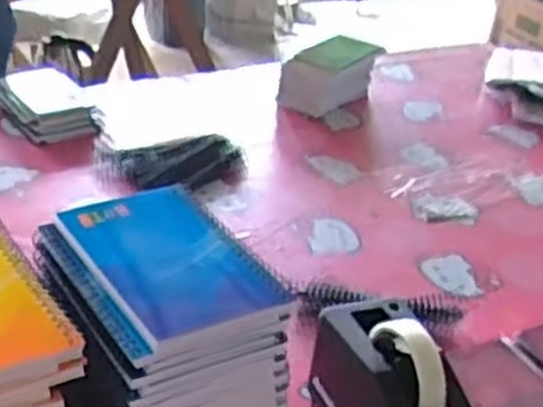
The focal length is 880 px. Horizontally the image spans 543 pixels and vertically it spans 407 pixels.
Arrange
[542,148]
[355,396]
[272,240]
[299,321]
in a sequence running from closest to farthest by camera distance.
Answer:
[355,396] < [299,321] < [272,240] < [542,148]

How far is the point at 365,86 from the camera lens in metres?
1.335

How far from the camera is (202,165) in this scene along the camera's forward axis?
42.56 inches

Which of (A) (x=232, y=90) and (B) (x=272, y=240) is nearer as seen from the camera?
(B) (x=272, y=240)

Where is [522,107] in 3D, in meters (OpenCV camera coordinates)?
(0.379, -0.144, 1.386)

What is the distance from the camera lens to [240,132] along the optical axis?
48.84 inches

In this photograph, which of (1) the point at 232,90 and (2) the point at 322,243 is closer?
(2) the point at 322,243

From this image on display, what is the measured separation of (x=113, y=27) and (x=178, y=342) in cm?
210.6

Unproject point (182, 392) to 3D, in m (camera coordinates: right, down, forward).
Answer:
(-0.044, 0.094, 0.429)

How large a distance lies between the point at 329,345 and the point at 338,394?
0.130 ft

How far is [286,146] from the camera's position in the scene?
1213 millimetres

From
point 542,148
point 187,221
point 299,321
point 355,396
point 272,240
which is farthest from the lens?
point 542,148

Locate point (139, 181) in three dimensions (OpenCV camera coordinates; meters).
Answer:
(-0.161, -0.026, 1.063)

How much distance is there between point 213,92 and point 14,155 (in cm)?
36.6

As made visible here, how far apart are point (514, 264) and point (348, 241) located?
184 millimetres

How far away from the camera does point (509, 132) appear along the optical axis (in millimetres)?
1295

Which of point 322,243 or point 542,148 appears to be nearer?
point 322,243

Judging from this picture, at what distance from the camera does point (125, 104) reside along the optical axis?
130.1 cm

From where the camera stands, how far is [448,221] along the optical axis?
1.051 meters

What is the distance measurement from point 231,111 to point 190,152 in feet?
0.664

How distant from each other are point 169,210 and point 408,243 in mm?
545

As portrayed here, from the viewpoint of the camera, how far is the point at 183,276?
1.500ft

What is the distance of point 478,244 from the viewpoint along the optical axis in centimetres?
101.7
